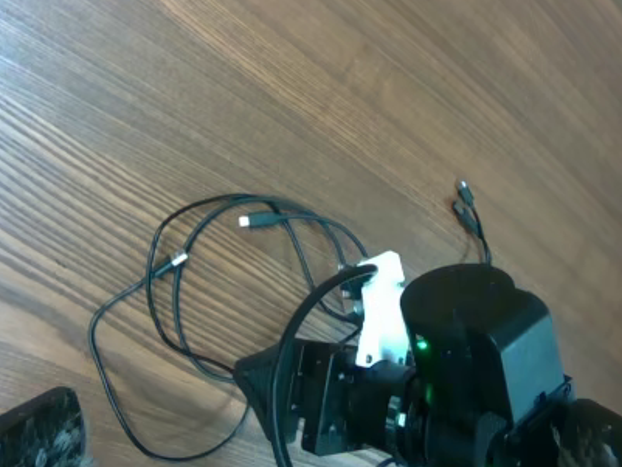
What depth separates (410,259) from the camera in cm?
49.8

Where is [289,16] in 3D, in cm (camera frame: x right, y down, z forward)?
(-1.9, -19.0, 44.4)

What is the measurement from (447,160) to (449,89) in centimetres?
7.4

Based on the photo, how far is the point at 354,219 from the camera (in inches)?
18.54

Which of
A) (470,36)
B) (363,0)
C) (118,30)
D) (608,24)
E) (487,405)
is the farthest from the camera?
(608,24)

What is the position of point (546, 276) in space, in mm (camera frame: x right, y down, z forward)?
(277, 51, 578)

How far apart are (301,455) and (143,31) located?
0.380 m

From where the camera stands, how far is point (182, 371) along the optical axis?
0.407 meters

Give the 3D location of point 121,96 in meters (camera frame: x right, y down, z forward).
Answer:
(-0.143, -0.103, 0.387)

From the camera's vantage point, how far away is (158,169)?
398 millimetres

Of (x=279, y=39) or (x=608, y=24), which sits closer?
(x=279, y=39)

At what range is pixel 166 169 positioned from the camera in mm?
401

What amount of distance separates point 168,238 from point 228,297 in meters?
0.069

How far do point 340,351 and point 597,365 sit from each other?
0.469 metres

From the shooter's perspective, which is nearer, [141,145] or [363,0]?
[141,145]

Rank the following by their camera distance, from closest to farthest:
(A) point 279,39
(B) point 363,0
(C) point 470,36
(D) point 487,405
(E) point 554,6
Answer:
(D) point 487,405 → (A) point 279,39 → (B) point 363,0 → (C) point 470,36 → (E) point 554,6

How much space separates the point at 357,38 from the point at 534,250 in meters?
0.310

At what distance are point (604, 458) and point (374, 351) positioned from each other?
25.1 centimetres

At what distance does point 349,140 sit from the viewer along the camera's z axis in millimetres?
468

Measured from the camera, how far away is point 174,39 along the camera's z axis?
404mm

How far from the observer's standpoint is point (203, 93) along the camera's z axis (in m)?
0.413

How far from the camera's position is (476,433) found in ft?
0.787

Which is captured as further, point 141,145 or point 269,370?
point 141,145
